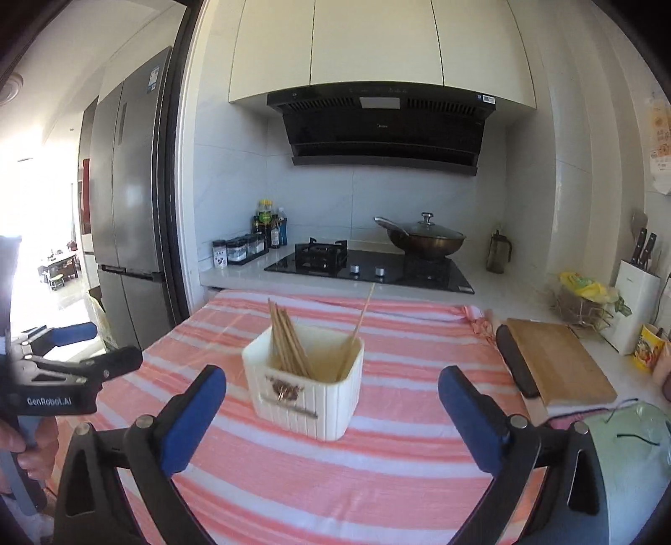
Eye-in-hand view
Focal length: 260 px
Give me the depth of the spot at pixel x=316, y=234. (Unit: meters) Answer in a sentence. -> Along the camera's viewing axis, the spot at pixel x=316, y=234 is 1.349 m out.
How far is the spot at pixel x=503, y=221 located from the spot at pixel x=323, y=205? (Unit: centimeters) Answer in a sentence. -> The Euclidean distance from the spot at pixel x=503, y=221 to the spot at pixel x=323, y=205 measures 93.0 cm.
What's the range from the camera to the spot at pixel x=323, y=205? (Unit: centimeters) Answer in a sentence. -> The camera sees the spot at pixel x=323, y=205 at a depth of 128.4 cm.
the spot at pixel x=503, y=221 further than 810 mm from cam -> yep
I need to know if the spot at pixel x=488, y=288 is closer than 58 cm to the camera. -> nope
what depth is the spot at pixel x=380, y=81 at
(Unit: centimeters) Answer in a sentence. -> The depth of the spot at pixel x=380, y=81 is 68.3 cm.
